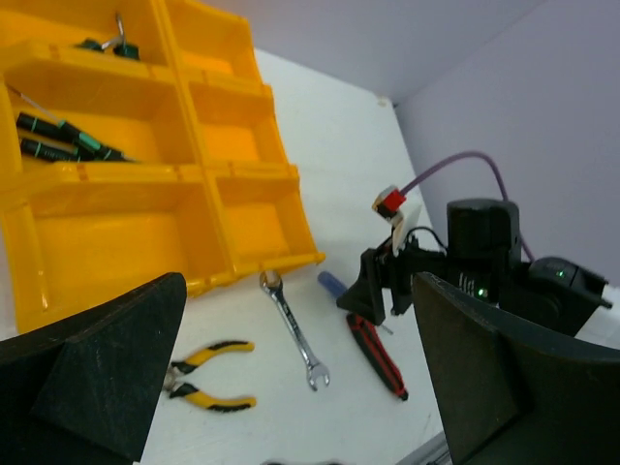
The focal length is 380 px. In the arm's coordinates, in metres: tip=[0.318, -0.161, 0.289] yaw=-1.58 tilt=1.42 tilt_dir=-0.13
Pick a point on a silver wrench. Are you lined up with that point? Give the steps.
Silver wrench: at (272, 285)
Spot straight below the gripper: (107, 369)
Offset right in the image ≈ 0.174 m
Offset up in the image ≈ 0.125 m
Image right, in the arm's axes = (cos(yaw), sin(yaw)) = (cos(-1.58), sin(-1.58)) = (-0.009, -1.000)
Image up, in the arm's axes = (-sin(yaw), cos(yaw)) = (1.000, -0.009)
Move = offset right · image right + offset up · image up = 0.174 · (-0.009, -1.000) + 0.125 · (1.000, -0.009) = (0.123, -0.175) m
Goal = tip + move = (0.318, -0.161) + (0.123, -0.175) = (0.441, -0.336) m
Length of the move = √(0.123² + (-0.175)²) = 0.214 m
Lined up (within 0.02 m)? 0.214 ≥ 0.02, so no
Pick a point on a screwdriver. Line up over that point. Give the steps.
Screwdriver: at (102, 152)
Spot straight below the gripper: (107, 369)
Offset right in the image ≈ -0.062 m
Offset up in the image ≈ 0.202 m
Image right, in the arm's axes = (cos(yaw), sin(yaw)) = (cos(-1.58), sin(-1.58)) = (-0.009, -1.000)
Image up, in the arm's axes = (-sin(yaw), cos(yaw)) = (1.000, -0.009)
Move = offset right · image right + offset up · image up = -0.062 · (-0.009, -1.000) + 0.202 · (1.000, -0.009) = (0.203, 0.060) m
Goal = tip + move = (0.318, -0.161) + (0.203, 0.060) = (0.521, -0.101) m
Length of the move = √(0.203² + 0.060²) = 0.212 m
Lined up before moving (within 0.02 m)? 0.212 ≥ 0.02, so no
